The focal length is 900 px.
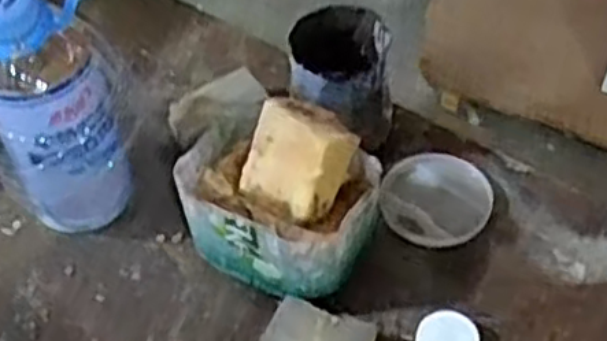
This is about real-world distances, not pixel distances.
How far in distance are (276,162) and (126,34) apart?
0.279 meters

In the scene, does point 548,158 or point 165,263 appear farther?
point 548,158

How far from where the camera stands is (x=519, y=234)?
1.742 ft

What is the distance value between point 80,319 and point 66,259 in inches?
1.69

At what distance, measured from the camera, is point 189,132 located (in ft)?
1.866

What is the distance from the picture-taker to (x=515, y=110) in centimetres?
154.2

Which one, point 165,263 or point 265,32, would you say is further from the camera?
point 265,32

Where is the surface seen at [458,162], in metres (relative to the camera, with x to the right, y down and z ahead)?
(0.095, -0.005, 0.551)

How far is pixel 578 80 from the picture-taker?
59.68 inches

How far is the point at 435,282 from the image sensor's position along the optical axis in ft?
1.673

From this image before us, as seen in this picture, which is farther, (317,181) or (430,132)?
(430,132)

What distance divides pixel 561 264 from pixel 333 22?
0.650 ft

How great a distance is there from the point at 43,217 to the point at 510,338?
277 mm

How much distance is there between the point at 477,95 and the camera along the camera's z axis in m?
1.556

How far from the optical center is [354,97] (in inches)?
20.53

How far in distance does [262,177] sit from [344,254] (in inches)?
2.31

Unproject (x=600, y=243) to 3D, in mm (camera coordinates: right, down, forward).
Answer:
(171, 42, 519)

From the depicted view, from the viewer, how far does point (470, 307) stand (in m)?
0.496

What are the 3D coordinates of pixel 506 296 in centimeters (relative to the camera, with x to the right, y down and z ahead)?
(11.3, 7.1, 50.3)

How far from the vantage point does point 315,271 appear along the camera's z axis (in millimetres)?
461

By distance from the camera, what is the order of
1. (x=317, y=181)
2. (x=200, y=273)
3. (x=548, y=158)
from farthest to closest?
1. (x=548, y=158)
2. (x=200, y=273)
3. (x=317, y=181)

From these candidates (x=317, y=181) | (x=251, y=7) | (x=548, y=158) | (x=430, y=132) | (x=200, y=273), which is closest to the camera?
(x=317, y=181)

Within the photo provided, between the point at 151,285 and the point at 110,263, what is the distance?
3.1 centimetres
